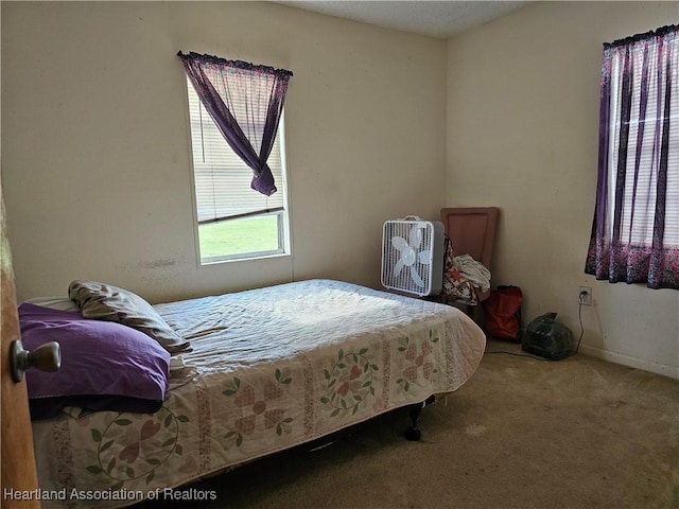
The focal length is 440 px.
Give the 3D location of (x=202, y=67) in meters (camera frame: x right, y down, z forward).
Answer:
(-0.88, -1.20, 2.83)

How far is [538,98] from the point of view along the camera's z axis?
3387mm

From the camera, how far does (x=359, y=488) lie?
1.81 m

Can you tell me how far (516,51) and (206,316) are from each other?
3078mm

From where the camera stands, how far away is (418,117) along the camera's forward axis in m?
3.93

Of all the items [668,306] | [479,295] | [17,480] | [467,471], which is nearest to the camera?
[17,480]

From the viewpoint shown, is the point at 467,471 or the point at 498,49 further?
the point at 498,49

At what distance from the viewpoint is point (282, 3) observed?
3.12m

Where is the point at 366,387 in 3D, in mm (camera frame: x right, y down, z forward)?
(119, 588, 1952)

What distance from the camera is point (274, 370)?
1.68 m

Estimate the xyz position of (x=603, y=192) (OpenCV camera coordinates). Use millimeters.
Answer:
(1774, -418, 2977)

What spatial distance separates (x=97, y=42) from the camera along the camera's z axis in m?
2.53

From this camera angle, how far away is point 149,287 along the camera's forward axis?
281 centimetres

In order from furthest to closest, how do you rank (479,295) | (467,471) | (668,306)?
1. (479,295)
2. (668,306)
3. (467,471)

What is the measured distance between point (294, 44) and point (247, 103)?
2.04ft

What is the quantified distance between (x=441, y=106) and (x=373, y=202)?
46.3 inches

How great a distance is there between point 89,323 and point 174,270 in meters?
1.48

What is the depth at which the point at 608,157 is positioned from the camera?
9.68ft

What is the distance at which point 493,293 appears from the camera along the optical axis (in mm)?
3686

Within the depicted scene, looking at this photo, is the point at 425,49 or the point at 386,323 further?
the point at 425,49

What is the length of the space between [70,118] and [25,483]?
7.43 ft

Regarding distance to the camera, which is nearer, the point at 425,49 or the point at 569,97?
the point at 569,97

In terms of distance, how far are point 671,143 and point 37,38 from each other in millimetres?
3630
